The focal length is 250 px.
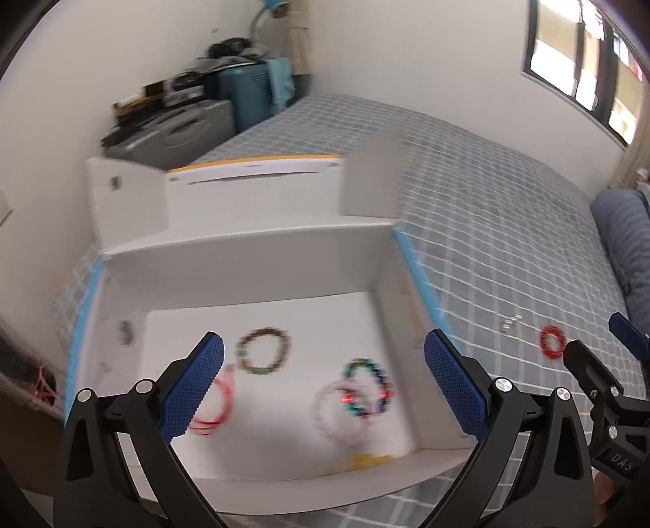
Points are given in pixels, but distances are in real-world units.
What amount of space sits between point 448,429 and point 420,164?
0.712 m

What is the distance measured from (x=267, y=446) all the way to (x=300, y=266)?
0.672 ft

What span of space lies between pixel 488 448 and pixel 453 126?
118.6 centimetres

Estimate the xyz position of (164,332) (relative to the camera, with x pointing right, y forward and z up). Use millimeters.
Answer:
(-211, 276, -88)

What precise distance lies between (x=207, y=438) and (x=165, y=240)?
0.217 meters

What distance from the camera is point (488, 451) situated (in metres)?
0.039

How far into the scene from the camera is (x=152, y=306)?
284mm

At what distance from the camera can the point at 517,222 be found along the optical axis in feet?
1.721

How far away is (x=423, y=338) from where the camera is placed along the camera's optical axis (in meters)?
0.211

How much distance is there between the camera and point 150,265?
0.748 feet

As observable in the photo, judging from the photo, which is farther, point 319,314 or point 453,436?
point 319,314

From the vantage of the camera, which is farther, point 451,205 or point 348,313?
point 451,205

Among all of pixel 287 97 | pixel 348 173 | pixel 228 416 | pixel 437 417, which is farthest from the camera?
pixel 287 97

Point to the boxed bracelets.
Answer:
(264, 351)

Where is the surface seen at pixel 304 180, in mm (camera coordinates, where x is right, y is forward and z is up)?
(-35, 447, 160)

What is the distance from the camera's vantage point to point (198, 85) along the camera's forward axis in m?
0.643

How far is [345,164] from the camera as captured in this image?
1.455 feet

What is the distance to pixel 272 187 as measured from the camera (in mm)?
439
